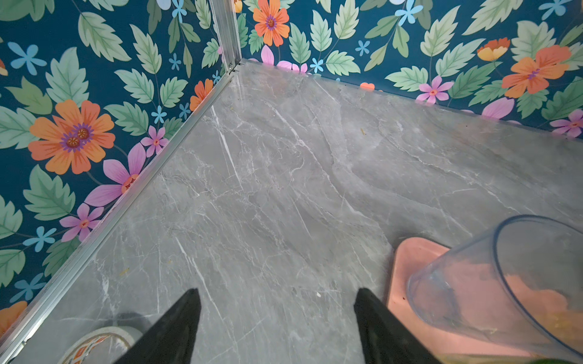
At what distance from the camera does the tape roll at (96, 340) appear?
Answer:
0.225 meters
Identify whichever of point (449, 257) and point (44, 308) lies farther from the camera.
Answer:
point (44, 308)
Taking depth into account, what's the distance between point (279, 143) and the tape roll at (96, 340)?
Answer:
0.342 meters
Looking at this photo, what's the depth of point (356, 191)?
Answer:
0.325 meters
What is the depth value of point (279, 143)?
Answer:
0.375 meters
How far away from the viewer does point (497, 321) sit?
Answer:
0.139 meters
